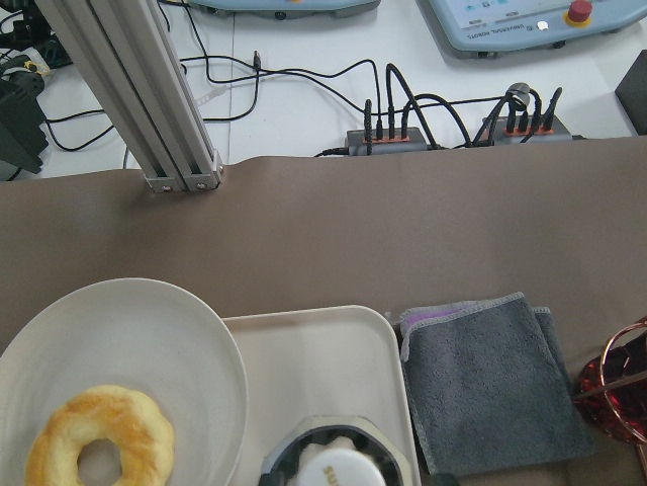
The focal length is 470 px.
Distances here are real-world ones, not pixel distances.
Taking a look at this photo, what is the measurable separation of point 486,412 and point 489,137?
0.314 metres

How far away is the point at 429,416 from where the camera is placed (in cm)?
34.5

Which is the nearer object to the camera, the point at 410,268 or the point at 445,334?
the point at 445,334

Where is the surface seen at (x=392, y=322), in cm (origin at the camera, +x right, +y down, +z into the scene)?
(5.7, 6.3, 38.7)

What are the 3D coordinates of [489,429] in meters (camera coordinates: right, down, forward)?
(0.121, 0.134, 0.343)

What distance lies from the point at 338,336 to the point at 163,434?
148 mm

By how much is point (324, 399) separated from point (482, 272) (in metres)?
0.173

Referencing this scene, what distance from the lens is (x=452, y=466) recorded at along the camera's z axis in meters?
0.331

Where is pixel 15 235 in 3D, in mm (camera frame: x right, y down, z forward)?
(-292, -10, 443)

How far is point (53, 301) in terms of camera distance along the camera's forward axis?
41.2 centimetres

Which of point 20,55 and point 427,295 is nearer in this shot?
point 427,295

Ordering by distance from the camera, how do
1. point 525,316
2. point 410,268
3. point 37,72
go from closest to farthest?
1. point 525,316
2. point 410,268
3. point 37,72

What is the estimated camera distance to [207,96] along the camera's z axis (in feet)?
2.144

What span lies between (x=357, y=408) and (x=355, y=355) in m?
0.040

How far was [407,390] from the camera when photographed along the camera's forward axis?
36.1 cm

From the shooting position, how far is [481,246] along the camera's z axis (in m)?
0.420

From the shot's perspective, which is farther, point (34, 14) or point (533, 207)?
point (34, 14)

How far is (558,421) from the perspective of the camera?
34.2 centimetres

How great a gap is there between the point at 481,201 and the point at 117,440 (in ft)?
1.180

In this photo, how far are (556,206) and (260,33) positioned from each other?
49.7 cm

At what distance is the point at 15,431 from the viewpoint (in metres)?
0.350

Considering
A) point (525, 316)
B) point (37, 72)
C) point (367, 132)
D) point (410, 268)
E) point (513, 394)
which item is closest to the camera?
point (513, 394)

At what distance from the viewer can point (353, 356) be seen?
0.378 metres
